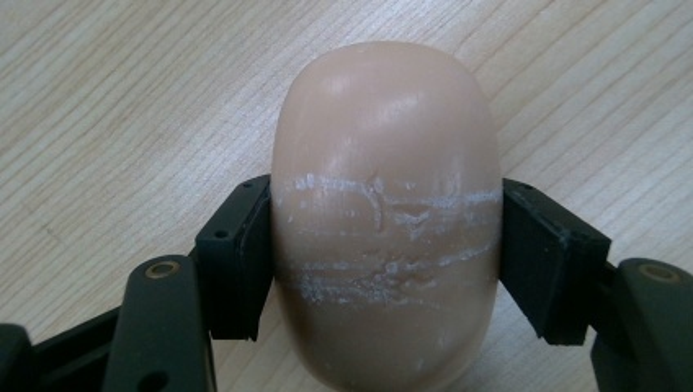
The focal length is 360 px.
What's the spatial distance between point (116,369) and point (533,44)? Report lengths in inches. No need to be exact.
5 in

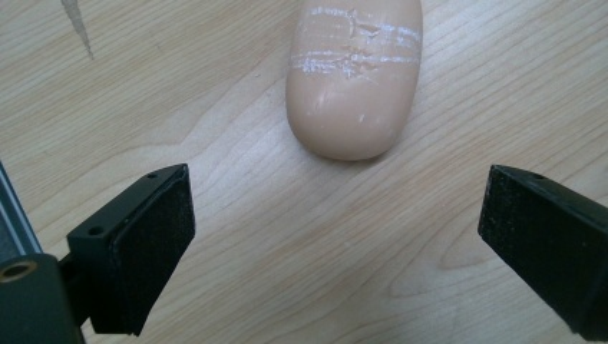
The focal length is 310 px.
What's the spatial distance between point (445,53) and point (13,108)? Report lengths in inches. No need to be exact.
9 in

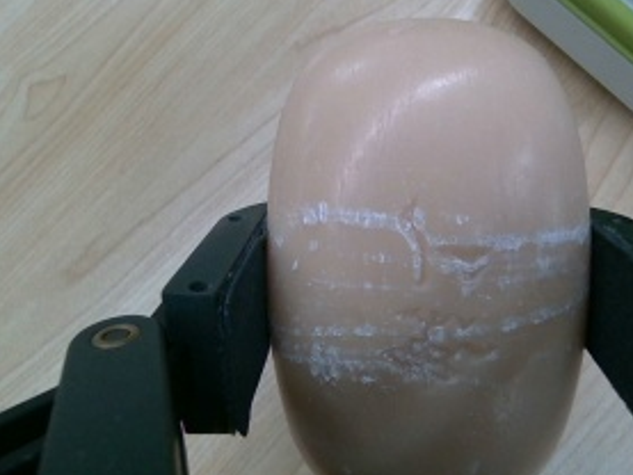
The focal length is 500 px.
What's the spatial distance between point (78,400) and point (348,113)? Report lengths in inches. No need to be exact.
2 in

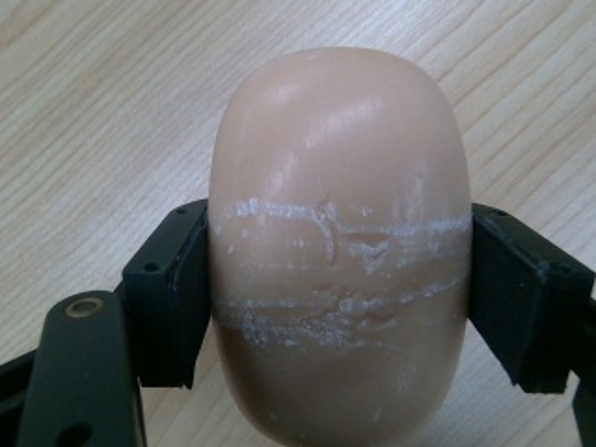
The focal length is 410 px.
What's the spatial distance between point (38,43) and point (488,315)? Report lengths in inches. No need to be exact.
6 in

